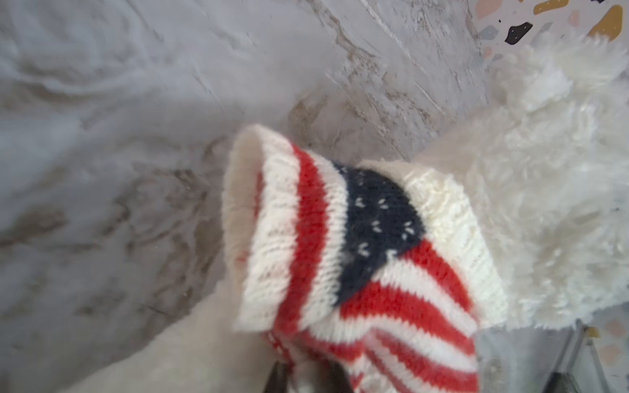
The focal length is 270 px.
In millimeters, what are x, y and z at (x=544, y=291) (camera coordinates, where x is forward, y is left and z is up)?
(122, -102, -40)

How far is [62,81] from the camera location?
14.5 centimetres

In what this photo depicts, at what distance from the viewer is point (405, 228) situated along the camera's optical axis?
90 mm

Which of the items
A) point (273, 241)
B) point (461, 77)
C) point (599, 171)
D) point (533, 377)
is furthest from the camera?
point (461, 77)

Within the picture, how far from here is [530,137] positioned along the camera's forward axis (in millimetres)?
133

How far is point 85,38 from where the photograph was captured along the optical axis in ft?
0.515

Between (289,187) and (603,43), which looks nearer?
(289,187)

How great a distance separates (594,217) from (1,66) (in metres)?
0.277

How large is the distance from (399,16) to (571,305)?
0.378 m

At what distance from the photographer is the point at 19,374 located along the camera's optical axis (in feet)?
0.346

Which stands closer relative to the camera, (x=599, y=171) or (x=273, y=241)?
(x=273, y=241)

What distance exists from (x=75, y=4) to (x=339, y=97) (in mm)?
194

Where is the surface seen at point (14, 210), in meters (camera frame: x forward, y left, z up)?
(0.119, 0.134, -0.006)

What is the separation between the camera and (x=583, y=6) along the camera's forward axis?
0.526 metres

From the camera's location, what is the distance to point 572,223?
12.4cm

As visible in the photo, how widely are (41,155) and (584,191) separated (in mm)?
251

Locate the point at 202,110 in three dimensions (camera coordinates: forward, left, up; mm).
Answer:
(186, 75, 52)

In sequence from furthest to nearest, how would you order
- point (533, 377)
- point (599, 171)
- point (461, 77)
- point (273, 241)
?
point (461, 77) > point (533, 377) > point (599, 171) > point (273, 241)

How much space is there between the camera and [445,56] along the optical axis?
454 millimetres

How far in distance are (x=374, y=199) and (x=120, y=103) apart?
15.5 centimetres

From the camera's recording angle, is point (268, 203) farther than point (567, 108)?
No

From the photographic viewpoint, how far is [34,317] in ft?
0.371

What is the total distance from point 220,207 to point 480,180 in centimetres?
14.5
